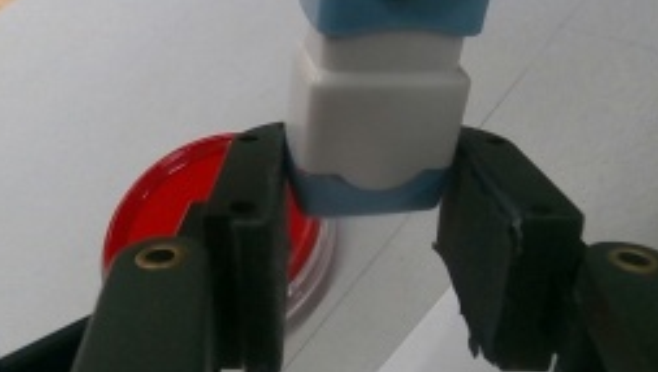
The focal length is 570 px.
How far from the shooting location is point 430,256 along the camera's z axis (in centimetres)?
17.5

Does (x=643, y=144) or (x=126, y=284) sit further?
(x=643, y=144)

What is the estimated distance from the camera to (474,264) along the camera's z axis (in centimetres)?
8.6

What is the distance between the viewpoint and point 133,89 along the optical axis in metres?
0.264

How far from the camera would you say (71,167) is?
241mm

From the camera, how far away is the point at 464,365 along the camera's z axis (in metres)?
0.152

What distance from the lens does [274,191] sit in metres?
0.081

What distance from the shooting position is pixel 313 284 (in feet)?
0.584

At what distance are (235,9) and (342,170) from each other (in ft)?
0.711

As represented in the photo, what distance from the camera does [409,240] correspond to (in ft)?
0.592

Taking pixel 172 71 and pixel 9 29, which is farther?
pixel 9 29

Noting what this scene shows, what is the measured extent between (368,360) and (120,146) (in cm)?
14.5

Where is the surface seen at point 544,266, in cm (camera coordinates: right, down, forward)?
(2.9, 1.1, 7.5)

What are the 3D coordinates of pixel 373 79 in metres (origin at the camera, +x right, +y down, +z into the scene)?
(0.007, -0.016, 0.085)

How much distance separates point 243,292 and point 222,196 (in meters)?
0.014

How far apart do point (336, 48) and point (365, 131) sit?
0.014 m

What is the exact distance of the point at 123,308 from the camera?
0.211ft

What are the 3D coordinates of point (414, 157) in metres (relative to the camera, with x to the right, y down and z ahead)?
(0.014, -0.004, 0.090)

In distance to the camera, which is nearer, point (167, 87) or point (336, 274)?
point (336, 274)

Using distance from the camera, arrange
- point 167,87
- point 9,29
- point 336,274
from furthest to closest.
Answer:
point 9,29
point 167,87
point 336,274

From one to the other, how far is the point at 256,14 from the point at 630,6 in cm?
16.2

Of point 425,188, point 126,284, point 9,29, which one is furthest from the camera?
point 9,29

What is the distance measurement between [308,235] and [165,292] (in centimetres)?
10.7
